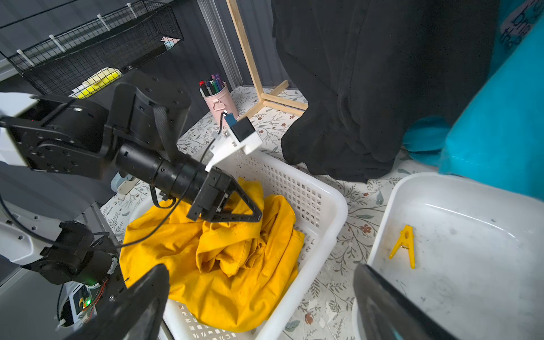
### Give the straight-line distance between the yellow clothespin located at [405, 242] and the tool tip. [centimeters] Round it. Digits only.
29

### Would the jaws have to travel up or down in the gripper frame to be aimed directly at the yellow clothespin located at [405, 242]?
down

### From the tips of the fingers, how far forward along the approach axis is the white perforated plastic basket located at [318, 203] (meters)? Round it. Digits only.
0.20

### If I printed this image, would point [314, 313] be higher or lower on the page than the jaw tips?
lower

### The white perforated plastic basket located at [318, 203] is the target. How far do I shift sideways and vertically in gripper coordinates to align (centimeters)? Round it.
right 9, down 10

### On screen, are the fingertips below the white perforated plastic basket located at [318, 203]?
yes

